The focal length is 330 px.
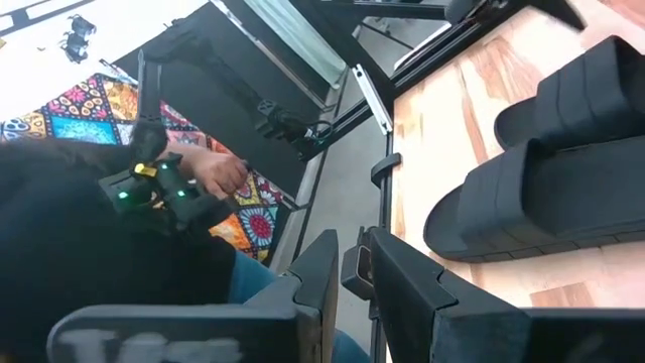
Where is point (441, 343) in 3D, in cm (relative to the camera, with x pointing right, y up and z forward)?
(2.1, -2.8, 5.7)

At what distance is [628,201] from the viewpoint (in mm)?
225

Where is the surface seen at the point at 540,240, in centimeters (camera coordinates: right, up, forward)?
(16.5, -4.3, 24.7)

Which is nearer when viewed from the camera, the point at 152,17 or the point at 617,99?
the point at 617,99

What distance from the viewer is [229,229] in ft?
7.12

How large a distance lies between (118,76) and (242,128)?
2.999ft

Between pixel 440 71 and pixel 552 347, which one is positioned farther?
pixel 440 71

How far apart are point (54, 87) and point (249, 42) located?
1.93 meters

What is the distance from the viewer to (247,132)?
2693mm

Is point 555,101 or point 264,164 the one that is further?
point 264,164

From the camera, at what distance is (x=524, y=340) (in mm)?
38

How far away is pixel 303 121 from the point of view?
81.7cm

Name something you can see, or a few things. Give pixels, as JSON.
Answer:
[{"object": "person", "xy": [220, 173]}]

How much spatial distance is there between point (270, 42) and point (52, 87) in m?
2.17

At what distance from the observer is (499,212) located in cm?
26.1

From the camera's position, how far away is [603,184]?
0.806ft

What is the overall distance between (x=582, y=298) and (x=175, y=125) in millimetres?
2376

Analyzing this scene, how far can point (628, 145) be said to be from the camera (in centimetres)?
24.9
